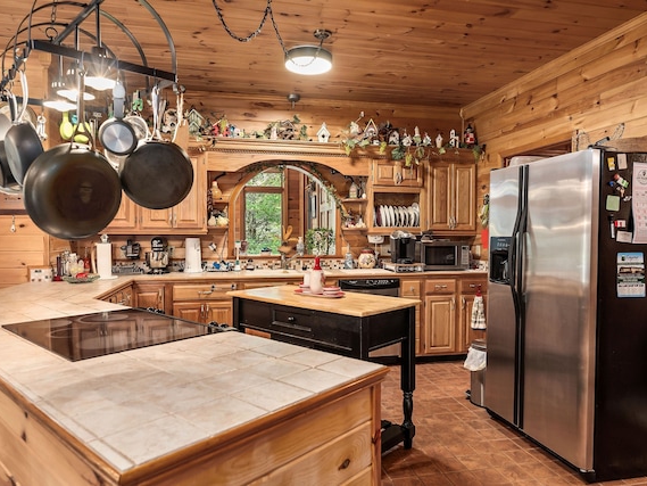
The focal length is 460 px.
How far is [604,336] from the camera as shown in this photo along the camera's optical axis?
7.90 feet

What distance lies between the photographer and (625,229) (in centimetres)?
241

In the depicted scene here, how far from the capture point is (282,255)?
498cm

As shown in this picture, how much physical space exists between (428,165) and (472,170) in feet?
1.78

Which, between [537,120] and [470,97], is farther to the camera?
[470,97]

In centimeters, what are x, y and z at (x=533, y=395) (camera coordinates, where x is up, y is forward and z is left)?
(-90, 275, -125)

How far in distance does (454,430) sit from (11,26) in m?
4.12

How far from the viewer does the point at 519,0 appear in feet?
9.71

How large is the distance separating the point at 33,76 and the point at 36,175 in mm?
3298

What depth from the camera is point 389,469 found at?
2.56 metres

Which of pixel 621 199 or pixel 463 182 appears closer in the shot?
pixel 621 199

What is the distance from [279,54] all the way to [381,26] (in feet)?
3.01

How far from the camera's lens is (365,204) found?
5119 millimetres

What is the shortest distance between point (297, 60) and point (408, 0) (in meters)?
1.02

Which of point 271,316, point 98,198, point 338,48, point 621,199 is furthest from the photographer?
point 338,48

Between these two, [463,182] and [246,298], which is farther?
[463,182]

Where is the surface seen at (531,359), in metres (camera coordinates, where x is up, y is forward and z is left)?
(-0.69, 2.76, -1.23)

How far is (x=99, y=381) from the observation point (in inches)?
47.7

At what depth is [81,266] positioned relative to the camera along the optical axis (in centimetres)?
390

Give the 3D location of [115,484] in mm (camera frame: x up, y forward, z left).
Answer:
(-403, 775, 348)

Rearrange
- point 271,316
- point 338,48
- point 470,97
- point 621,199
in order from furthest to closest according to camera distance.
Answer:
point 470,97 > point 338,48 > point 271,316 > point 621,199

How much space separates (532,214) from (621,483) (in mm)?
1486

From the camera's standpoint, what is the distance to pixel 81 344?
1612mm
